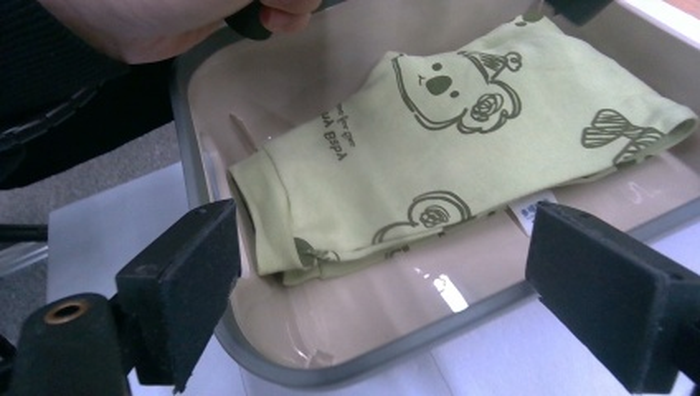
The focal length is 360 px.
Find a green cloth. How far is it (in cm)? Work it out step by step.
Location: (482, 124)
Endpoints: (248, 208), (620, 67)
Size in pixels = √((620 - 248)² + (208 - 67)²) = 398 px
True size ≈ 22.6 cm
Distance = focal length × true size / size in pixels = 360 × 22.6 / 398 = 20.4 cm
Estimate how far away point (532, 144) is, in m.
0.190
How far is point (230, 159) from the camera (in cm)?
20.7
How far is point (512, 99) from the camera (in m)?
0.204
